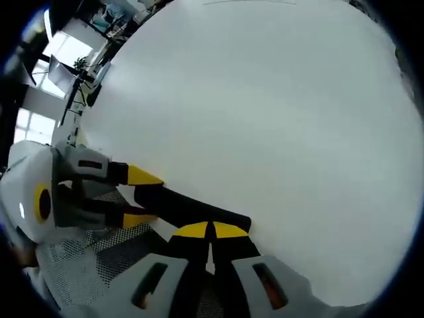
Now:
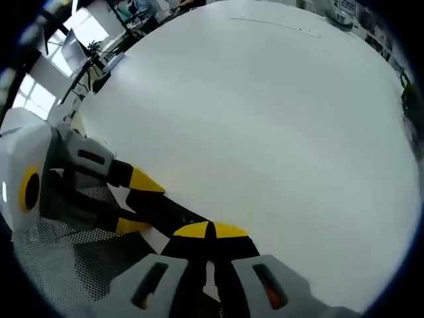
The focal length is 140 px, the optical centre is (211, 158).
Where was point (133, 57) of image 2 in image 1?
[119, 63]
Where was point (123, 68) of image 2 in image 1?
[112, 76]
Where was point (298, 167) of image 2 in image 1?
[290, 136]
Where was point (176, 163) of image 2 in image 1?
[170, 153]
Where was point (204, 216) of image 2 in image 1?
[202, 199]
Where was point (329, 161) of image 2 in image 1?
[324, 126]
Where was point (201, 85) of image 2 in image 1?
[183, 75]
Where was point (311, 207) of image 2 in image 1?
[310, 177]
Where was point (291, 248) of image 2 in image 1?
[294, 224]
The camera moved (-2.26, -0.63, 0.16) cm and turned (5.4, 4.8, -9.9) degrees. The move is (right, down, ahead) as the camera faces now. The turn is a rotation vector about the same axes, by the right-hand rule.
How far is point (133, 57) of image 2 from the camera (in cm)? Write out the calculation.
In image 1: (119, 63)
Lens distortion: too large to triangulate
Depth: about 35.1 cm
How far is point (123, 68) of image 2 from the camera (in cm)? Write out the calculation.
In image 1: (112, 76)
Lens distortion: too large to triangulate
Depth: about 33.7 cm
